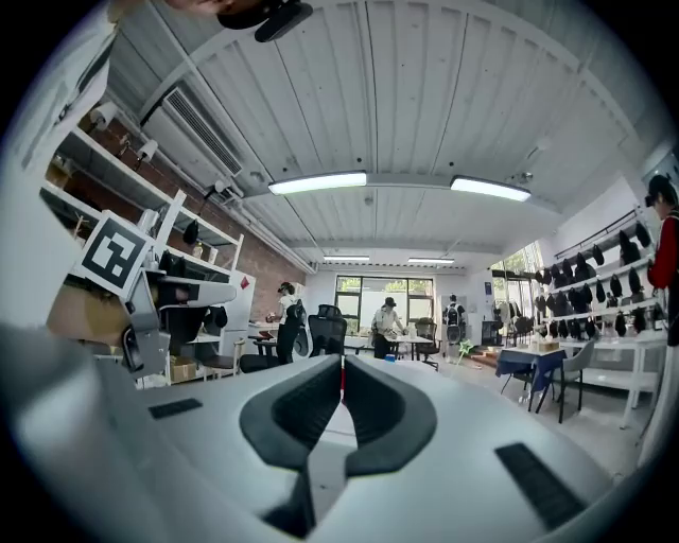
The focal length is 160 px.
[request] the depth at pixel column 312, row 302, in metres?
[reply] It's 5.147 metres away.
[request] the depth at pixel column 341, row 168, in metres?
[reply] It's 1.866 metres away.
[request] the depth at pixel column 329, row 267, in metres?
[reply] It's 5.198 metres away.
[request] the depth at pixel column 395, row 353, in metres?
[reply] It's 2.354 metres away.
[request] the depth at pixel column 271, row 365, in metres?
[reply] It's 1.373 metres away.
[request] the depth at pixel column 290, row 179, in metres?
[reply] It's 1.677 metres away.
